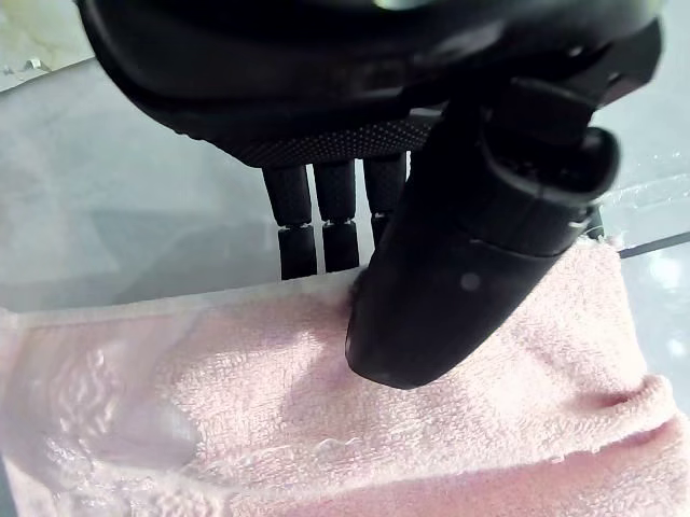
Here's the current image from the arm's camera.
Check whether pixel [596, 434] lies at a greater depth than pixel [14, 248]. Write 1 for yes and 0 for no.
0
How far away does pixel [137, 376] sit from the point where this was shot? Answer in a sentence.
Seen from the camera, pixel [137, 376] lies at a depth of 126 mm.
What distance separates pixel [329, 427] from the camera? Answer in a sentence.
Pixel [329, 427] lies at roughly 118 mm from the camera.
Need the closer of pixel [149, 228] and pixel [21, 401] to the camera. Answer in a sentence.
Looking at pixel [149, 228] and pixel [21, 401], what sits nearer the lens is pixel [21, 401].
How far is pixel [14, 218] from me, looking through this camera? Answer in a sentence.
From the lens, pixel [14, 218] is about 200 mm away.
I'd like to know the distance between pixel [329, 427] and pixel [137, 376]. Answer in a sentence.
Pixel [329, 427] and pixel [137, 376] are 77 mm apart.
